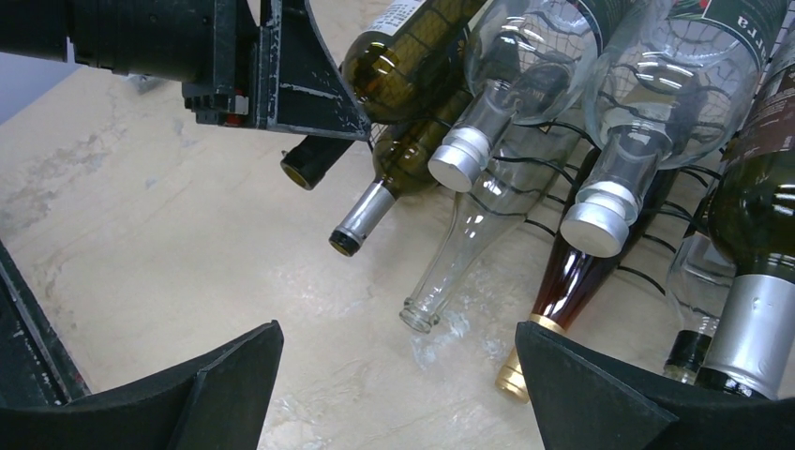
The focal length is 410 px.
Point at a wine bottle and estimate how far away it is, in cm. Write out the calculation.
Pixel: (407, 144)
Opposite edges: (373, 154), (435, 184)
Span in pixels = sqrt((435 - 373)^2 + (184 - 154)^2) = 69 px
Physical span: about 6.6 cm
Distance from the camera = focal length * physical span / span in pixels = 410 * 6.6 / 69 = 39.2 cm
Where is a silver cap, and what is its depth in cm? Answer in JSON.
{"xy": [594, 229], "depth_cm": 21.2}
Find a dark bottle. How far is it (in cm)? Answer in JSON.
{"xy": [752, 208], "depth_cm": 21.3}
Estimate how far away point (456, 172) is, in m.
0.257
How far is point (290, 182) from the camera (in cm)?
48.2
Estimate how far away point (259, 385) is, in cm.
12.1
